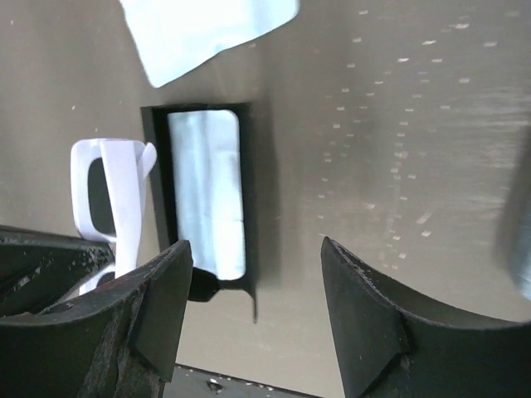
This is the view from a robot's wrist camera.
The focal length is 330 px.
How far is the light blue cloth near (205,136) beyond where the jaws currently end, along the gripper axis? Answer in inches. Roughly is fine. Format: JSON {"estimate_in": 5}
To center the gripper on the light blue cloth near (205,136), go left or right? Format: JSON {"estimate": "left"}
